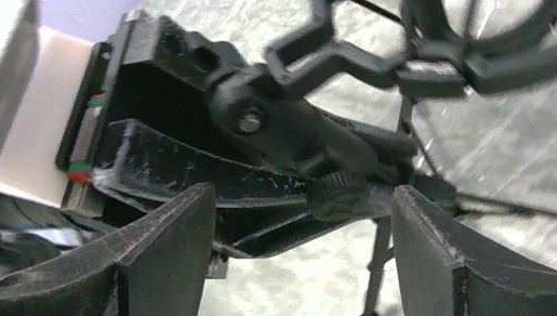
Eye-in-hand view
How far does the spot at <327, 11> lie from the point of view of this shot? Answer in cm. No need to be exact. 14 cm.
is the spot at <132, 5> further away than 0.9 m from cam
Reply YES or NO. NO.
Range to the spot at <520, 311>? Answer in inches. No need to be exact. 2 in.
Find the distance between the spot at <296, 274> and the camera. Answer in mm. 357 mm.
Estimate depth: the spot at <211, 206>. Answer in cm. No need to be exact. 15 cm.
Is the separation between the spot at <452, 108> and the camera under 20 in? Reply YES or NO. YES.
